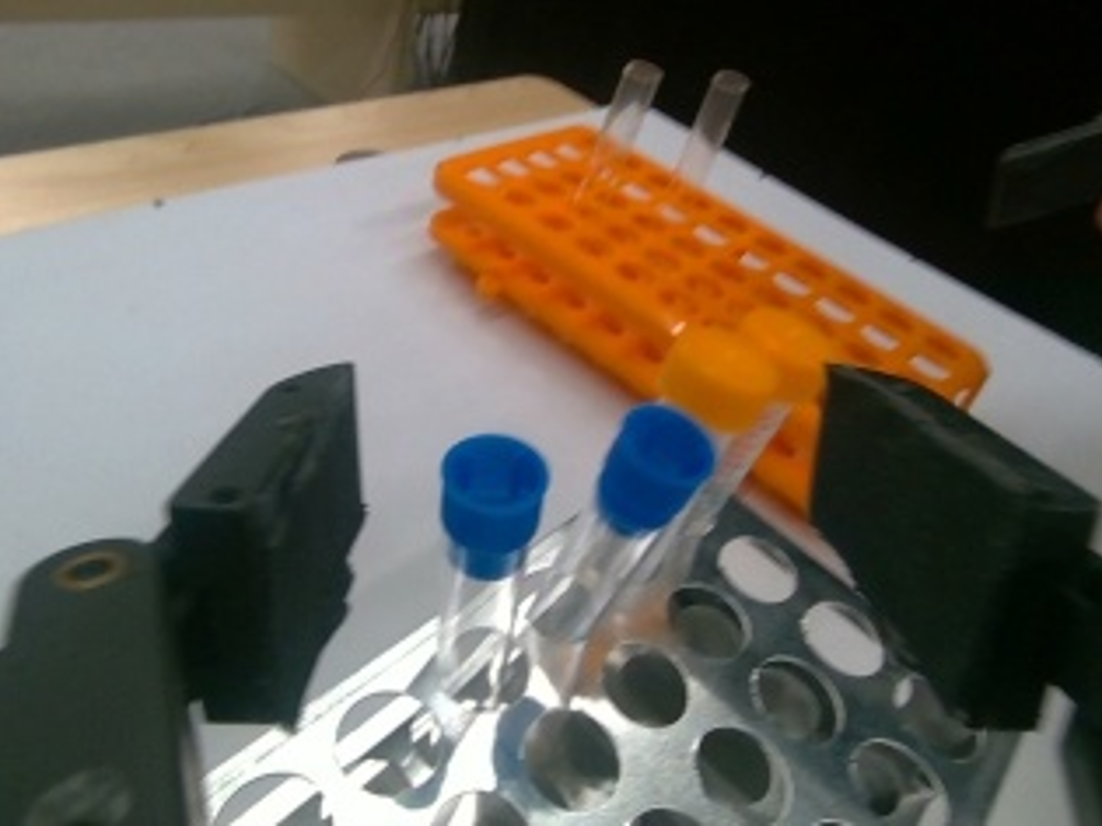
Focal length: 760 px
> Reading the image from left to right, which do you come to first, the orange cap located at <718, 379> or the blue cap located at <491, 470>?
The blue cap.
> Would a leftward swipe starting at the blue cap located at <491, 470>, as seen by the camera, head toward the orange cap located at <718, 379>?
No.
